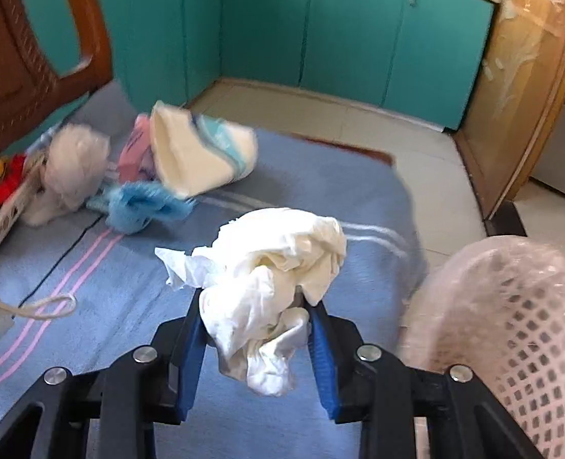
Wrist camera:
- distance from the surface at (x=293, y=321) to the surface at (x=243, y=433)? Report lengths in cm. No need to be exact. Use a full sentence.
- As the crow flies, the surface at (x=293, y=321) to the surface at (x=243, y=433) is 10 centimeters.
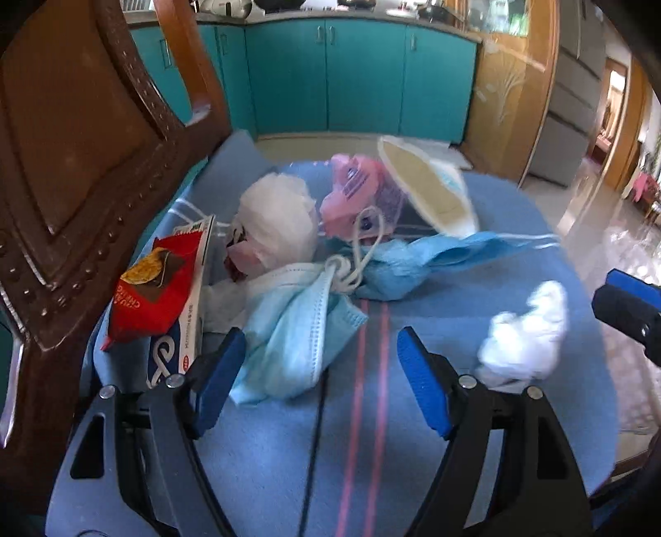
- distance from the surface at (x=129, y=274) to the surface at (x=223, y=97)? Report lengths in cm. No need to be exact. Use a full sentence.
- As the crow flies, the surface at (x=129, y=274) to the surface at (x=223, y=97) is 24 centimeters.
